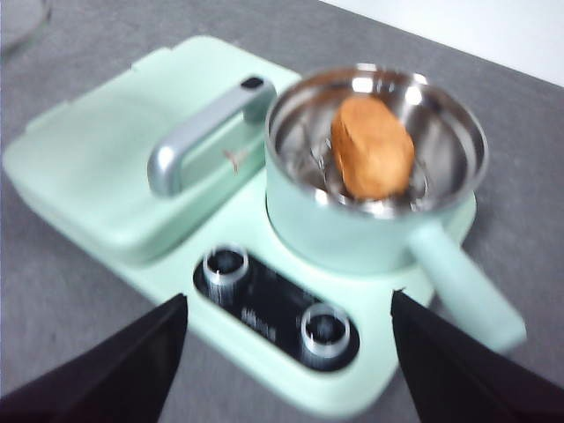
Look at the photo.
sideways and vertical correction to aim the gripper at the orange-brown potato? A rough figure will do.
Answer: Right 6 cm, then up 1 cm
Along the approach vector, what's the offset from the TCP to the orange-brown potato? A rough figure will do.
Answer: 18 cm
